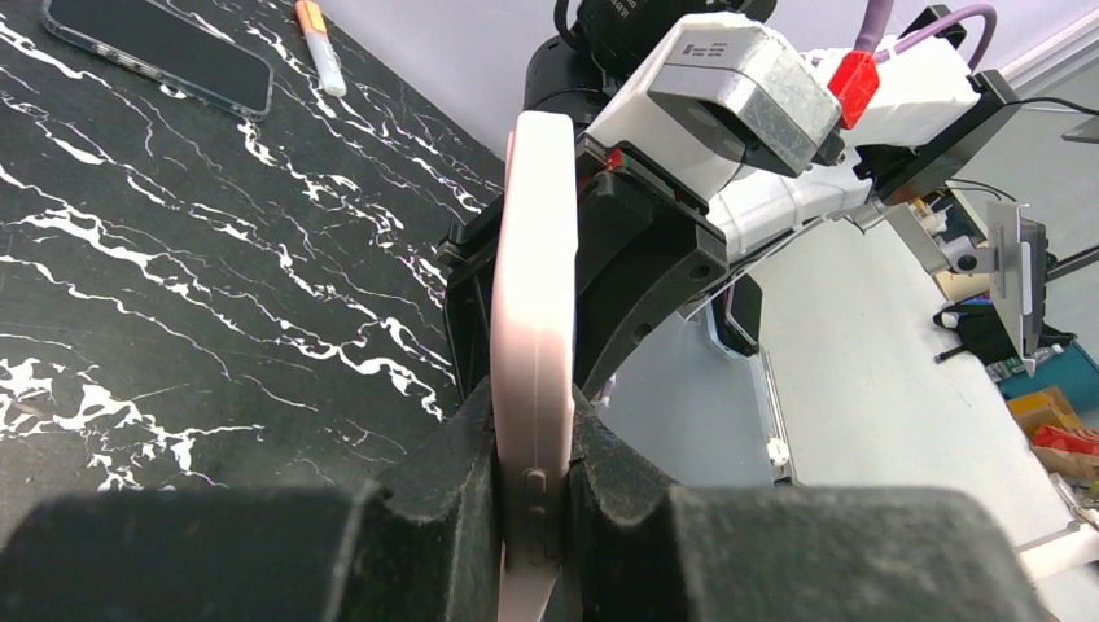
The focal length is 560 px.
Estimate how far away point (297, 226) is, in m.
0.451
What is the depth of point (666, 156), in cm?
19.3
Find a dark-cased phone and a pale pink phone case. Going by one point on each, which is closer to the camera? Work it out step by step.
Dark-cased phone: pixel (131, 31), depth ~ 42.0 cm
Pale pink phone case: pixel (535, 252), depth ~ 8.4 cm
Comparison: 8.4 < 42.0
Answer: pale pink phone case
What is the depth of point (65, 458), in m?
0.282
